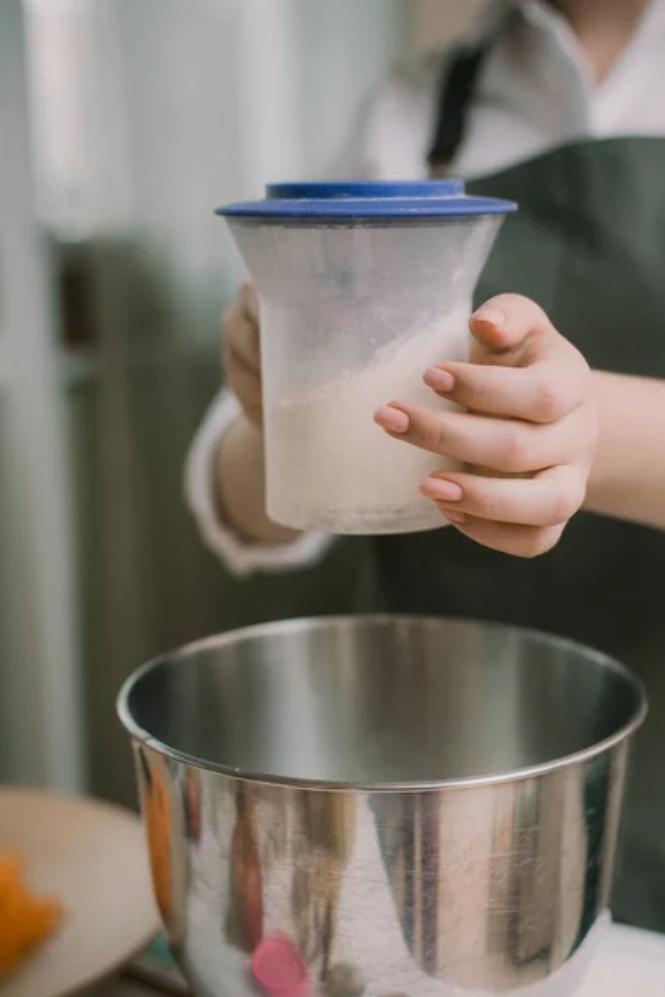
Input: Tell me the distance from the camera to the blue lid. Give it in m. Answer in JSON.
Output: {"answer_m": 0.639}
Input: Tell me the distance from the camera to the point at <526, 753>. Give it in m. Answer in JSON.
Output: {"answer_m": 0.844}
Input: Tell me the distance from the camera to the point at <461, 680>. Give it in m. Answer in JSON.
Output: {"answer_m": 0.851}
